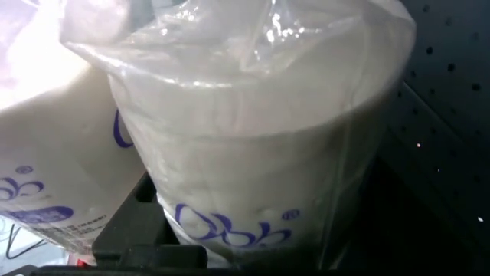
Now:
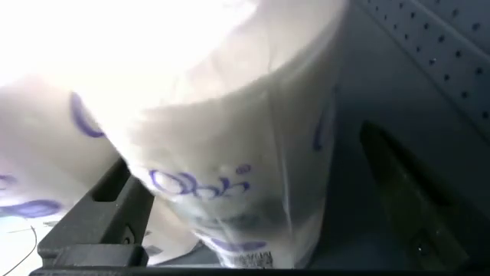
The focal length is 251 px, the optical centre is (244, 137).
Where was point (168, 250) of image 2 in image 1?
hidden
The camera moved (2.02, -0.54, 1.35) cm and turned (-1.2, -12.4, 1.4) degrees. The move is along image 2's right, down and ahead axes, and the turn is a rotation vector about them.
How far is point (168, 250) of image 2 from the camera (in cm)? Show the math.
In image 1: hidden, so can't triangulate
Estimated depth ≈ 16.8 cm
